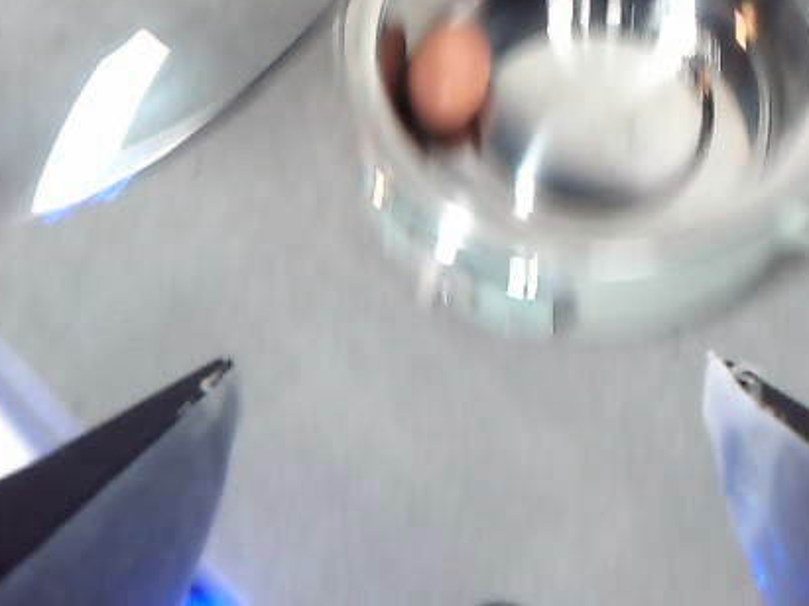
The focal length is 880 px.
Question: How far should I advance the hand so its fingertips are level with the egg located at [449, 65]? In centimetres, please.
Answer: 32.7 centimetres

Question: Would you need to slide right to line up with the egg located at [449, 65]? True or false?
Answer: false

